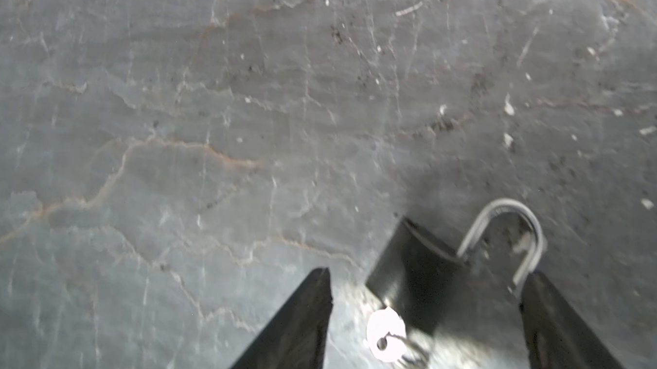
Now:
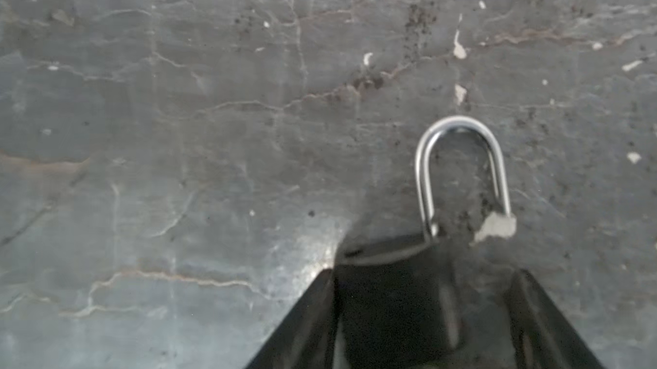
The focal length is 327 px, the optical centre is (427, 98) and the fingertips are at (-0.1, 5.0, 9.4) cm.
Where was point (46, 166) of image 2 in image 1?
[236, 162]
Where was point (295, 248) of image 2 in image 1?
[382, 238]
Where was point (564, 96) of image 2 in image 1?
[590, 149]
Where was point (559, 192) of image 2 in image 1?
[582, 224]
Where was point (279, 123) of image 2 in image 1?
[380, 149]
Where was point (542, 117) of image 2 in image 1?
[571, 163]
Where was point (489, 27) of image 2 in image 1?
[533, 93]
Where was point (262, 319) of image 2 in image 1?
[356, 285]
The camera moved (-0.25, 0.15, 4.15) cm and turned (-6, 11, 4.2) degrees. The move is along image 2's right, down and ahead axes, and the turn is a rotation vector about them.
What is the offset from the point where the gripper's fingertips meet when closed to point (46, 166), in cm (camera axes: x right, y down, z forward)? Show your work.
Match in image 1: (236, 162)
Lens distortion: small
Corrected for the turn = (236, 162) rotated by (6, -11, -4.2) degrees = (150, 152)
Disparity in x = 150 - 46 = 104 px
Pixels from centre = 150 - 427 = -277 px
Depth = (focal length * move right - pixels from centre * move ahead) / disparity = (327 * (-0.25) - (-277) * 4.15) / 104 = (-81.75 - (-1149.55)) / 104 = 1067.8 / 104 = 10.3 cm
Right of the camera = (x - centre x) * depth / focal length = (46 - 427) * 10.3 / 327 = -12.0 cm
Down from the camera = (y - centre y) * depth / focal length = (166 - 98) * 10.3 / 327 = 2.1 cm
Offset = (right, down, depth) - fingertips = (-12.0, 2.1, 10.3) - (-0.1, 5.0, 9.4) = (-11.9, -2.9, 0.9) cm
Is that point where the fingertips would close? no
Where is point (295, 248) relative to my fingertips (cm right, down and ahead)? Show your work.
Match in image 1: (382, 238)
Lens distortion: small
Corrected for the turn = (382, 238) rotated by (6, -11, -4.2) degrees = (328, 209)
Disparity in y = 209 - 248 = -39 px
Pixels from centre = 209 - 98 = 111 px
Depth = (focal length * move down - pixels from centre * move ahead) / disparity = (327 * 0.15 - 111 * 4.15) / (-39) = (49.05 - 460.65) / (-39) = -411.6 / (-39) = 10.6 cm
Right of the camera ~ -4.3 cm
Down from the camera ~ 4.6 cm
Offset = (right, down, depth) - fingertips = (-4.3, 4.6, 10.6) - (-0.1, 5.0, 9.4) = (-4.2, -0.4, 1.2) cm
Is that point where the fingertips would close? maybe
